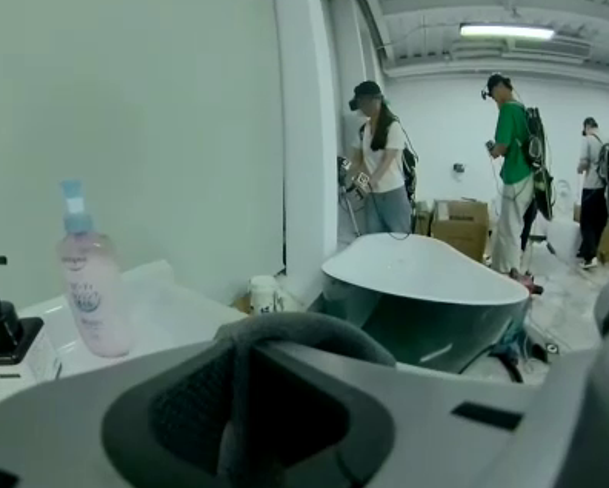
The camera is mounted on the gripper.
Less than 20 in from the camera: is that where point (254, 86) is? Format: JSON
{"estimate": false}

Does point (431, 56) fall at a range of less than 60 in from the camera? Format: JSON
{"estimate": false}

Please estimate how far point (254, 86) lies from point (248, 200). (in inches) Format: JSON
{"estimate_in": 17.4}

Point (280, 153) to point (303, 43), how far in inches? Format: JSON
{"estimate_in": 20.2}

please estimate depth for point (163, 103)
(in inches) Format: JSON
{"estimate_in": 17.3}

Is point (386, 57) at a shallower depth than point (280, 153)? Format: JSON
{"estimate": false}

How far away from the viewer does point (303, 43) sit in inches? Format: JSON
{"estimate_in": 33.0}

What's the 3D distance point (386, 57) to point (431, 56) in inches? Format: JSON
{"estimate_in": 27.1}

